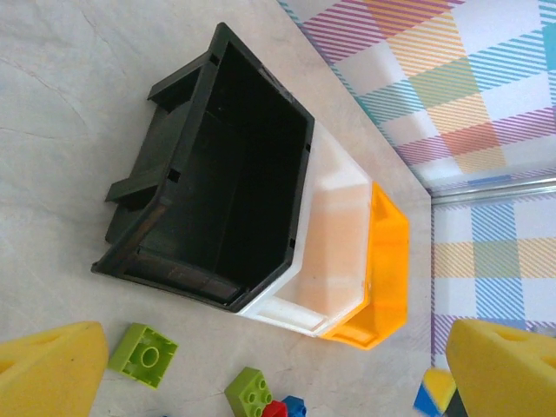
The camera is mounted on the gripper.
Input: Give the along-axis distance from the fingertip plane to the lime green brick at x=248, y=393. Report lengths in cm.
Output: 12.1
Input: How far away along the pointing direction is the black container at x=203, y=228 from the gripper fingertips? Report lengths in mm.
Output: 193
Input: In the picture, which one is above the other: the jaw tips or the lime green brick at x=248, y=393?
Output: The jaw tips
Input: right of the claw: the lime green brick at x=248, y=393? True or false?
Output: False
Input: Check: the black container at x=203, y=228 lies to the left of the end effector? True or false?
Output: True
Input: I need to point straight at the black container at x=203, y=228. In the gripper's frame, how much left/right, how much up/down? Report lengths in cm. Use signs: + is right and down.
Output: -6.1, 7.3
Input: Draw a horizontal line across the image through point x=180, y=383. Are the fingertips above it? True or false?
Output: True
